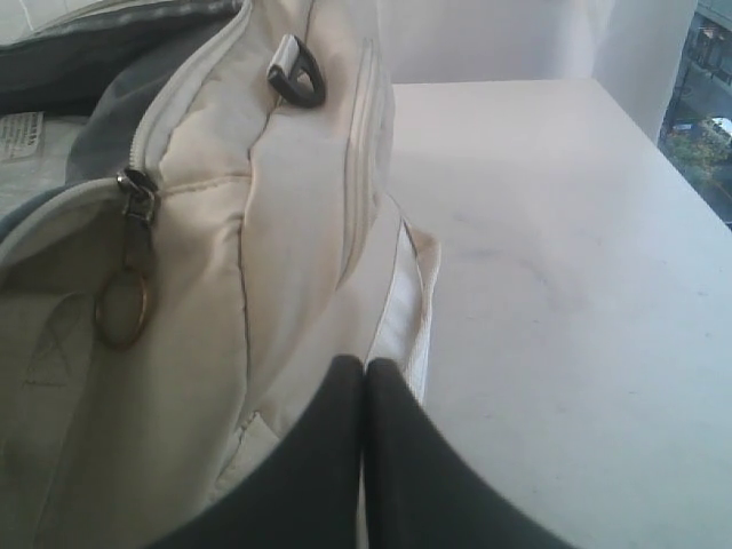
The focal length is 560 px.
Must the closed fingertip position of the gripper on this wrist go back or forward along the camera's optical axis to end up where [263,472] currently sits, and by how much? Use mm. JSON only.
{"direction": "back", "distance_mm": 46}

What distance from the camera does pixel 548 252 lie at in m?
0.428

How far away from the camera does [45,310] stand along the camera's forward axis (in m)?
0.199

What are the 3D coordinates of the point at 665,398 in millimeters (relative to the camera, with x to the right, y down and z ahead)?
(167, 83, 317)

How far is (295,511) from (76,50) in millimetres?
382

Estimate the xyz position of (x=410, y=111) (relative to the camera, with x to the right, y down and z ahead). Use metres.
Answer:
(0.052, -0.157, 0.645)

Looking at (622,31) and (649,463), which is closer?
(649,463)

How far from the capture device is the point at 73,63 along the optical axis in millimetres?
372

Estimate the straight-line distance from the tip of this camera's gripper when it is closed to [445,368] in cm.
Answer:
22.9

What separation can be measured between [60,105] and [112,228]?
25.7cm

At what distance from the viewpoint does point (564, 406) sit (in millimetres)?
315

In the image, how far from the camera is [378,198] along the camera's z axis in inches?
8.74

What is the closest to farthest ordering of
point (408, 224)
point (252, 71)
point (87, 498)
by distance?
point (87, 498) → point (252, 71) → point (408, 224)

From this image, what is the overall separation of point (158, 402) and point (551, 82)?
64.2cm

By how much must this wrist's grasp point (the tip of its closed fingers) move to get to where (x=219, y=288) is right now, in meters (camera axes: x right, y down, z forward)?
(-0.045, -0.019, 0.058)

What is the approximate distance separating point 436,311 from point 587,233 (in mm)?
152

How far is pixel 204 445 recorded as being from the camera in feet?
0.585

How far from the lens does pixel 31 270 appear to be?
193 millimetres

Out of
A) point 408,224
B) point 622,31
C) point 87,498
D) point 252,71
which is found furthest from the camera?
point 622,31

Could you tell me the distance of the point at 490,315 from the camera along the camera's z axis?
0.376m

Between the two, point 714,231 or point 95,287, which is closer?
point 95,287

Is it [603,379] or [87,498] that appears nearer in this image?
[87,498]

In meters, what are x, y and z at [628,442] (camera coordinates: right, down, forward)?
(0.137, 0.100, 0.296)

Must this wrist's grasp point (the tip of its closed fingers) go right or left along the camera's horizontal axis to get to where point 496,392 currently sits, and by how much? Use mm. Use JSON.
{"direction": "right", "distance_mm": 76}

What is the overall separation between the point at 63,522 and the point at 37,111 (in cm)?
31.7

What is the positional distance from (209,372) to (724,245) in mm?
406

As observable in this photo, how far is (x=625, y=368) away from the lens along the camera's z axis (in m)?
0.335
